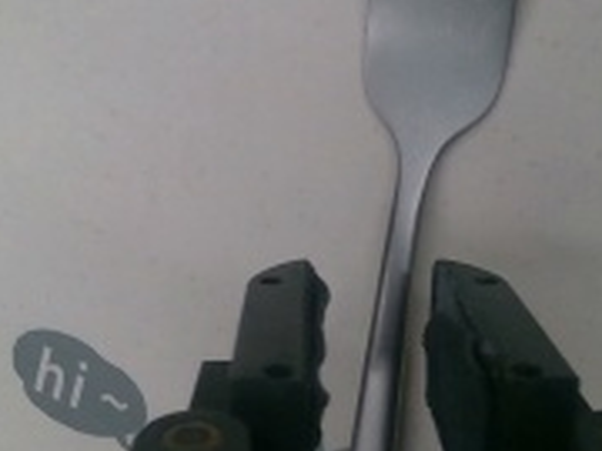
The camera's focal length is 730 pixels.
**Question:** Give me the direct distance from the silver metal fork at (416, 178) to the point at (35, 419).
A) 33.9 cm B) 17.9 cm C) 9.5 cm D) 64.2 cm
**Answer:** C

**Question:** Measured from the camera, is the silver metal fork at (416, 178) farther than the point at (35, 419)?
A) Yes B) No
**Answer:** B

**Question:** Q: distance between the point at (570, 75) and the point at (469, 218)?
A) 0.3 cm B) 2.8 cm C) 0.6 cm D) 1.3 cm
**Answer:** B

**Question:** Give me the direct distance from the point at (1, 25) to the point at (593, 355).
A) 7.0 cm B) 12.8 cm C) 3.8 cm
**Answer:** B

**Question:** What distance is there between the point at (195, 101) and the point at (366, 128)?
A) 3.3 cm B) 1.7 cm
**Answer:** A

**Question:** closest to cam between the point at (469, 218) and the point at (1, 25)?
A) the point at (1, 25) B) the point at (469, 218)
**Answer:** B

